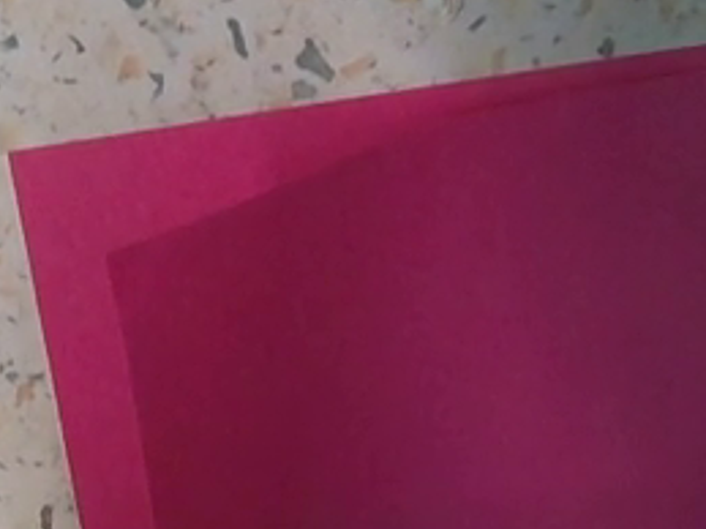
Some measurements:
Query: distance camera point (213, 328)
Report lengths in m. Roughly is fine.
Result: That's 0.10 m.
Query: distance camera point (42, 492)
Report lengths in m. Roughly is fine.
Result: That's 0.10 m.
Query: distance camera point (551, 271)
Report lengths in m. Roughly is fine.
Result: That's 0.11 m.
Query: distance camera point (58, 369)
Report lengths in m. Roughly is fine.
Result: That's 0.10 m.
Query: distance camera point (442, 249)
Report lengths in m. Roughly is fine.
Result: That's 0.11 m.
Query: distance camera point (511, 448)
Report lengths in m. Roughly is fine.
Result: That's 0.11 m.
